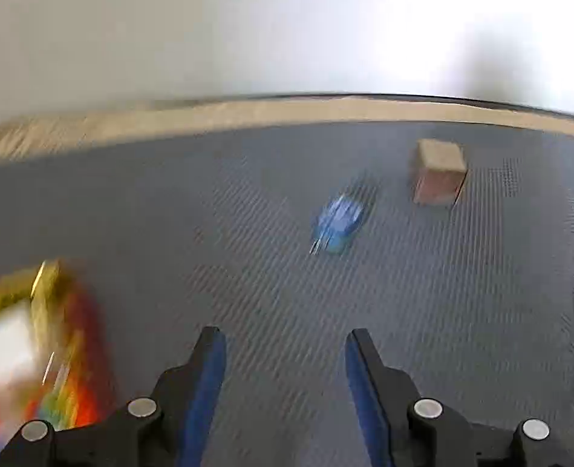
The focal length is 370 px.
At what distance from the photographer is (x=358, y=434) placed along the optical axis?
0.214 m

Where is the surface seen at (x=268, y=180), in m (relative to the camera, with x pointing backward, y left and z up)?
(-0.370, 0.018, 0.052)

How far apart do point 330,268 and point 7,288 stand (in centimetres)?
26.1

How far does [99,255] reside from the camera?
313 mm

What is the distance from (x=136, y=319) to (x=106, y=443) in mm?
225

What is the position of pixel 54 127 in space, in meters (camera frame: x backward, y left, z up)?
(-0.450, 0.331, 0.151)

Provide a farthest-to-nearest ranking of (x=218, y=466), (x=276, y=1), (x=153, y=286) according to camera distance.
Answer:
(x=276, y=1), (x=153, y=286), (x=218, y=466)

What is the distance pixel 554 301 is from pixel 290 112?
361mm

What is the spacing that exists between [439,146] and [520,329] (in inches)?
7.24

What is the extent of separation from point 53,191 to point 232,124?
228 millimetres

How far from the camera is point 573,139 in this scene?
1.432 feet

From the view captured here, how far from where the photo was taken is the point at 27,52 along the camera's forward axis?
1.285ft

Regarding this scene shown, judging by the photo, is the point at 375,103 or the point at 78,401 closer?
the point at 78,401

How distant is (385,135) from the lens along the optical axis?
0.417 meters

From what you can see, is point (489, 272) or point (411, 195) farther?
point (411, 195)

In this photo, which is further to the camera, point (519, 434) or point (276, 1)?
point (276, 1)

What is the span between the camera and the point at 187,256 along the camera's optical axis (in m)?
0.311

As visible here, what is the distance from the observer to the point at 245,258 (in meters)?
0.308

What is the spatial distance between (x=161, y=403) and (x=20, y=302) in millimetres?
241

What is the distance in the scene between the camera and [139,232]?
329mm

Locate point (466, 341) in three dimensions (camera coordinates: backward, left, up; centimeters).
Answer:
(-25.3, -13.4, -8.0)

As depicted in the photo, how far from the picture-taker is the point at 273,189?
36.1 cm

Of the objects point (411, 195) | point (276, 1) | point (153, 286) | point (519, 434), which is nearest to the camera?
point (519, 434)
